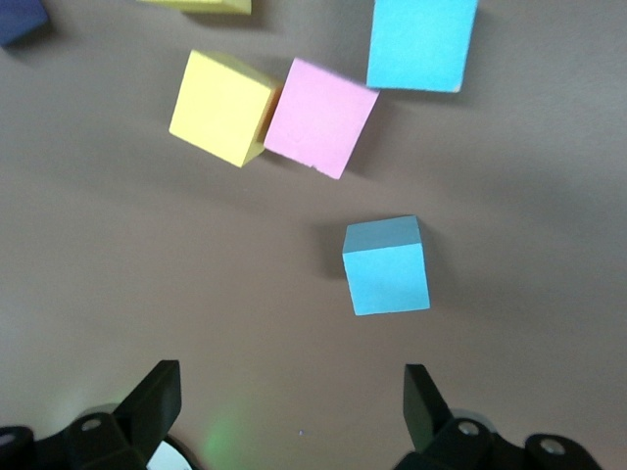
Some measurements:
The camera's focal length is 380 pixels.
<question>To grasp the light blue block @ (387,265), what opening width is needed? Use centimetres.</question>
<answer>6.2 cm</answer>
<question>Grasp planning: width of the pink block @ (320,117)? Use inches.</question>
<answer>2.3 in</answer>
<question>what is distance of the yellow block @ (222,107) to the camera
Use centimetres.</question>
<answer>26.2 cm</answer>
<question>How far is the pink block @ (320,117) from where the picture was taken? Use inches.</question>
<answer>10.1 in</answer>
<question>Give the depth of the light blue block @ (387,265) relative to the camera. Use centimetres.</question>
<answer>29.6 cm</answer>
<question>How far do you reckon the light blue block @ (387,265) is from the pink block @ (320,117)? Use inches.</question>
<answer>4.8 in</answer>
